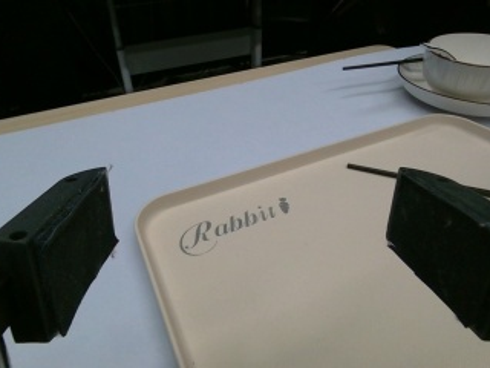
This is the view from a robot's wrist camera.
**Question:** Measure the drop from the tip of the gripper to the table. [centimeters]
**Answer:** 12.7 centimetres

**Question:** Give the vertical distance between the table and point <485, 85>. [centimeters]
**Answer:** 5.1 centimetres

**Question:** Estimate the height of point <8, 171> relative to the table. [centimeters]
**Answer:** 0.0 centimetres

